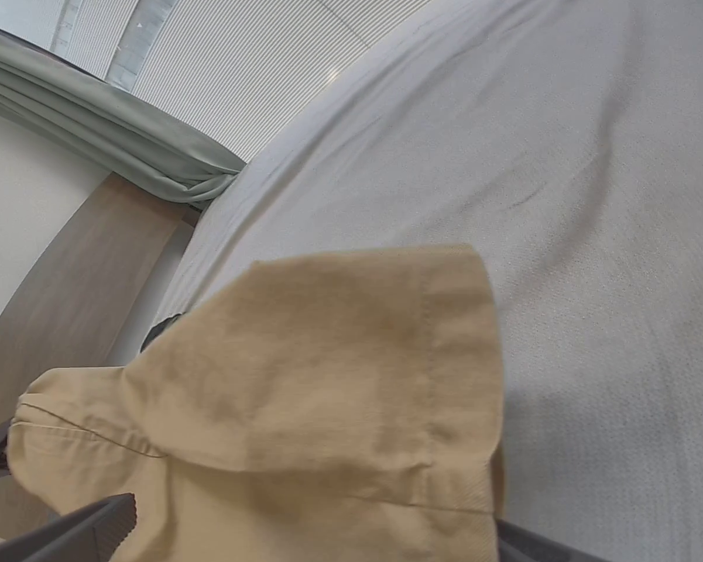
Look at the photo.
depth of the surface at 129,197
~108.2 centimeters.
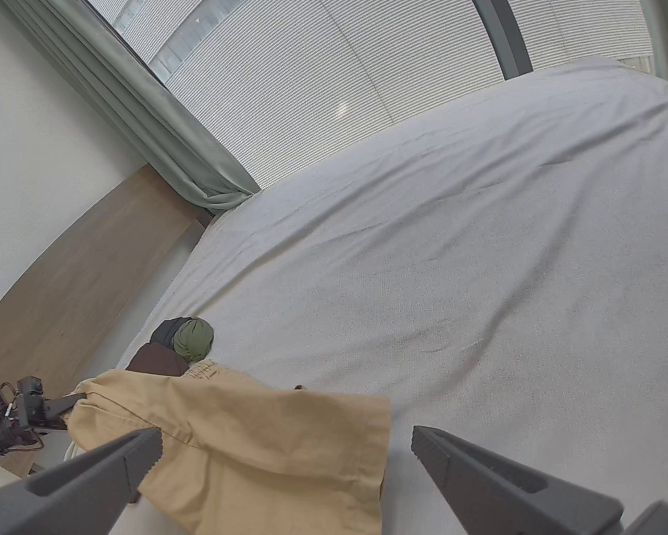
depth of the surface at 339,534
~15.5 centimeters.
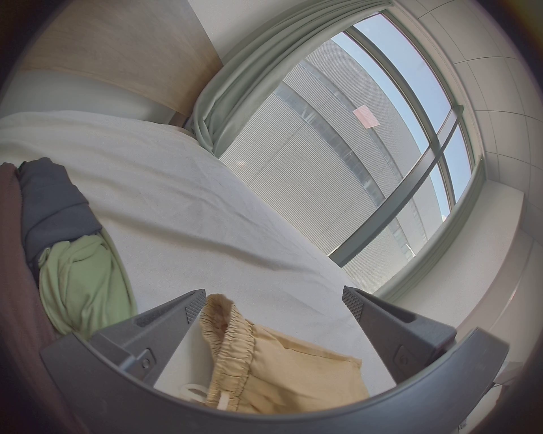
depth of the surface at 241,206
~57.6 centimeters.
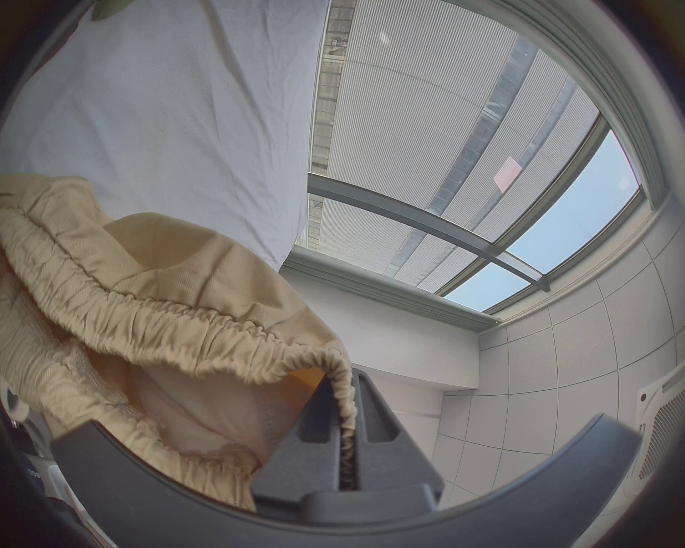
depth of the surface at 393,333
~201.0 centimeters.
